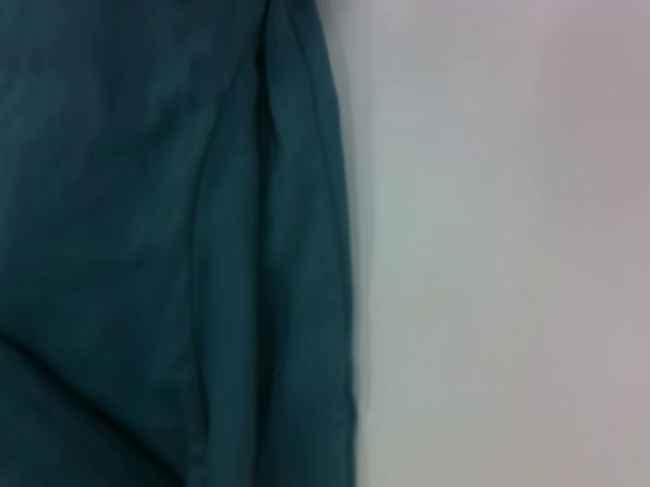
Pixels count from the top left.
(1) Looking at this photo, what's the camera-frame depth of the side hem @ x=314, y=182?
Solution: Looks like 196 mm.
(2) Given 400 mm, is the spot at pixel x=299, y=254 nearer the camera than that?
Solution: yes
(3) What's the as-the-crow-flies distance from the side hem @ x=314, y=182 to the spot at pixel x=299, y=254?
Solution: Approximately 24 mm.
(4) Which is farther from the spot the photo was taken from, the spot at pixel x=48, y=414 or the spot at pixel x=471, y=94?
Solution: It's the spot at pixel x=48, y=414.
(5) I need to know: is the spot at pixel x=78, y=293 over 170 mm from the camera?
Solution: yes
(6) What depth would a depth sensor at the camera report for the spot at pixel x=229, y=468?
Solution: The spot at pixel x=229, y=468 sits about 204 mm away.
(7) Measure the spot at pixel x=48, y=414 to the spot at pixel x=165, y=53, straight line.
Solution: My estimate is 136 mm.
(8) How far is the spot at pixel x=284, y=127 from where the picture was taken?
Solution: I'd say 195 mm.
